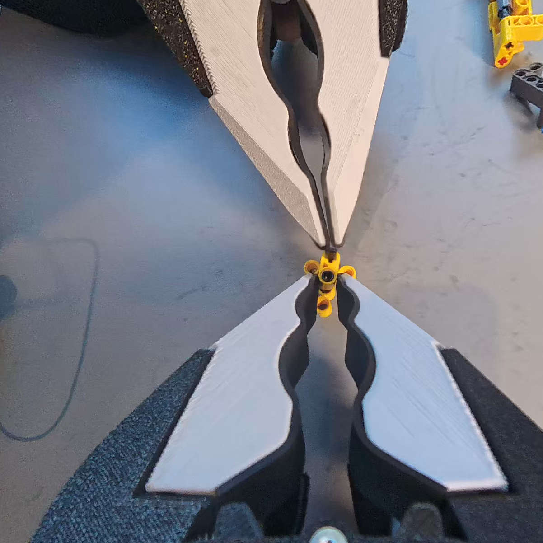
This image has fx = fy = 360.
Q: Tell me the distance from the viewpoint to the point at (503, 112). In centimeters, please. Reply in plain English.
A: The point at (503, 112) is at a depth of 17.9cm.
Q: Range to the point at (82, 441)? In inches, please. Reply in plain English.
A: From the lens, the point at (82, 441) is about 6.6in away.
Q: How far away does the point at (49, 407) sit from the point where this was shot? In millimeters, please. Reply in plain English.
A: From where the picture was taken, the point at (49, 407) is about 178mm away.
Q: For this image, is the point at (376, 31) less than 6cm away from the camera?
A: No
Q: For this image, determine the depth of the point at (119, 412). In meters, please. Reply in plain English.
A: The z-distance from the camera to the point at (119, 412) is 0.169m.
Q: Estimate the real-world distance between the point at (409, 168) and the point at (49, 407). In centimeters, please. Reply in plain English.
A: A string stretched from the point at (409, 168) to the point at (49, 407) would measure 20.3cm.
